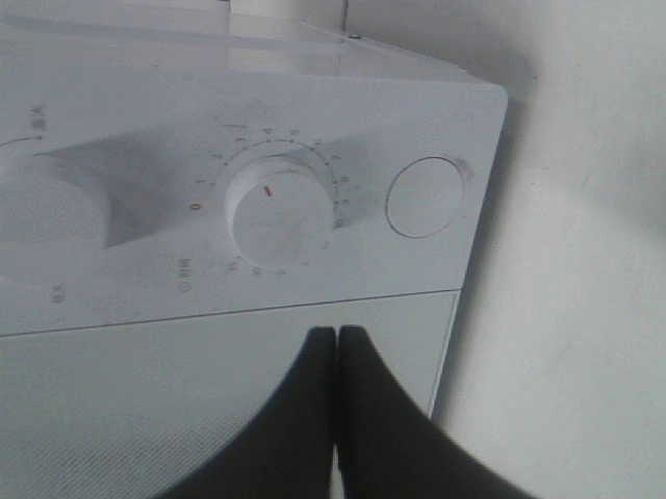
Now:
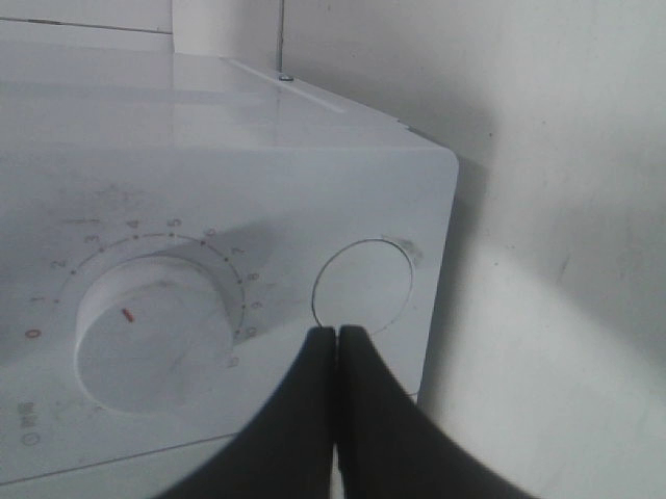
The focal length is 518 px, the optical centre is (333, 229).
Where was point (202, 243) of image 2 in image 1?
[311, 150]
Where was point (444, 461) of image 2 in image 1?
on the gripper
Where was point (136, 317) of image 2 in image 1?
[273, 193]
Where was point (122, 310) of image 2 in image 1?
[264, 187]
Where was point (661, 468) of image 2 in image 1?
[648, 319]
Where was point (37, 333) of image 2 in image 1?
[198, 206]
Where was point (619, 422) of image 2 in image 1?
[620, 291]
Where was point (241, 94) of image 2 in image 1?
[325, 45]
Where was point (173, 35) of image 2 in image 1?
[230, 2]
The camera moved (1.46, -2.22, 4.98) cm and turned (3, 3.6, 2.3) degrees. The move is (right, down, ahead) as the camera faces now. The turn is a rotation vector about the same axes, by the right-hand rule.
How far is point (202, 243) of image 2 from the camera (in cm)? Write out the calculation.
Same point in image 1: (311, 150)
Lens distortion: small
Without the rotation = (311, 150) rotated by (-3, -3.6, -2.3) degrees = (276, 179)
Shift in x = 276 - 202 = 74 px
Pixels from centre = 276 - 333 = -57 px
Depth = (focal length * move right - pixels from centre * move ahead) / shift = (518 * 1.46 - (-57) * 4.98) / 74 = (756.28 - (-283.86)) / 74 = 1040.14 / 74 = 14.1 cm
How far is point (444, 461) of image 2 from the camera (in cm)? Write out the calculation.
Same point in image 1: it moves with the camera, so can't triangulate
Depth ~ 6.9 cm
